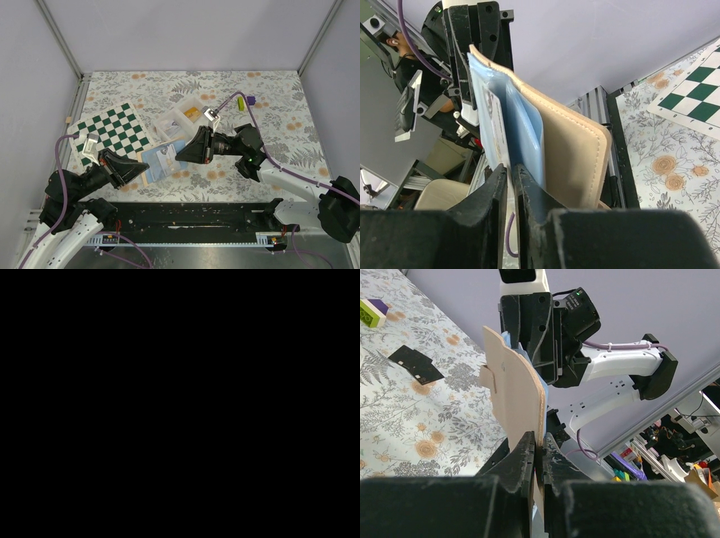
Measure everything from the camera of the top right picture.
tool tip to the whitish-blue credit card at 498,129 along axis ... 0.02 metres.
